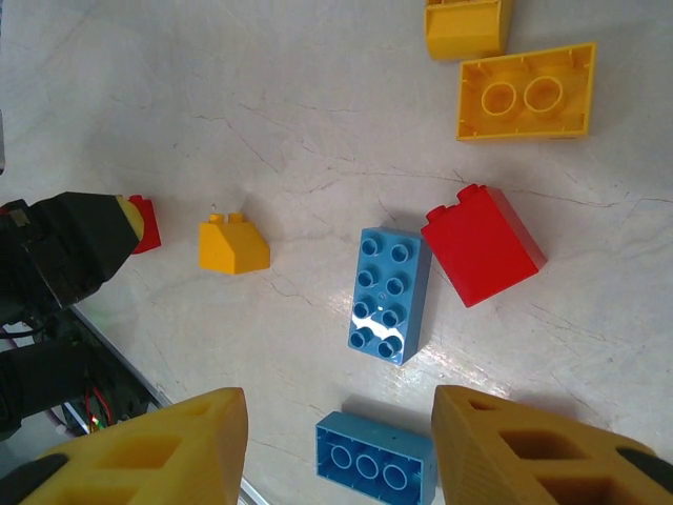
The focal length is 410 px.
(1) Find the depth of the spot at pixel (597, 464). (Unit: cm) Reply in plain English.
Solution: The camera sees the spot at pixel (597, 464) at a depth of 5.9 centimeters.
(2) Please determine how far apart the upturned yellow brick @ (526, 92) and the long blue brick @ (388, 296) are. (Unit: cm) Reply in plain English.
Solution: The estimated distance from the long blue brick @ (388, 296) to the upturned yellow brick @ (526, 92) is 10.5 centimeters.
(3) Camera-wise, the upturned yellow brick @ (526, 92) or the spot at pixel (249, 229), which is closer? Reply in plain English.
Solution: Depth-wise, of the upturned yellow brick @ (526, 92) and the spot at pixel (249, 229), the nearer is the upturned yellow brick @ (526, 92).
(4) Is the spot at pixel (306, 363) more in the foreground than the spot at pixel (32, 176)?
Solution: Yes.
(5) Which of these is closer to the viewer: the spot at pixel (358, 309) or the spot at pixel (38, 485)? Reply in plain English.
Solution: Of the spot at pixel (358, 309) and the spot at pixel (38, 485), the one in front from the camera's view is the spot at pixel (38, 485).
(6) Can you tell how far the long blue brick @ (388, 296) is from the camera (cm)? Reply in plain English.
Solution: From the lens, the long blue brick @ (388, 296) is about 20.2 centimeters away.
